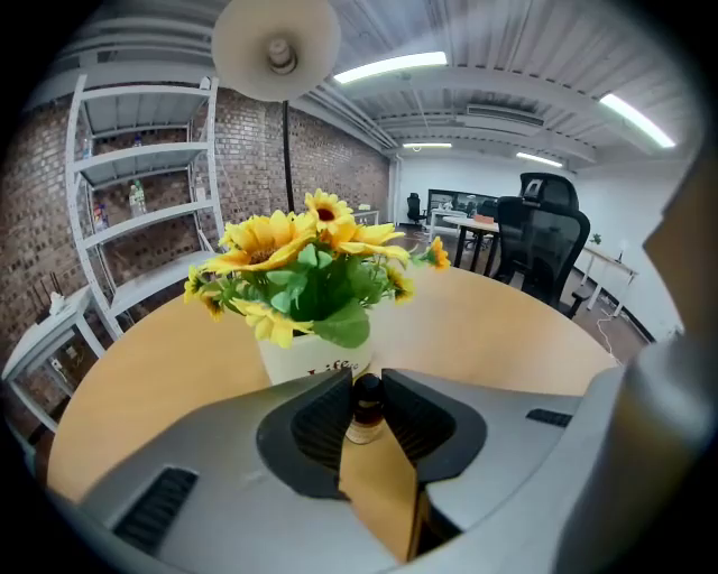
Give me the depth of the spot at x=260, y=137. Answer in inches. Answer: about 59.5 inches
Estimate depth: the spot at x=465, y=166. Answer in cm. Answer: about 384.0 centimeters
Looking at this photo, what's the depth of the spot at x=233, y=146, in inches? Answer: about 50.8 inches
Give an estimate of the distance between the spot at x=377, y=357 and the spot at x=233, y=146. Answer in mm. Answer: about 2418 millimeters
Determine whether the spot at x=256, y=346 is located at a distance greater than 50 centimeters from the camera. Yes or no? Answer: no
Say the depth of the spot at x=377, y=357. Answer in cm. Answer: about 20.8 centimeters
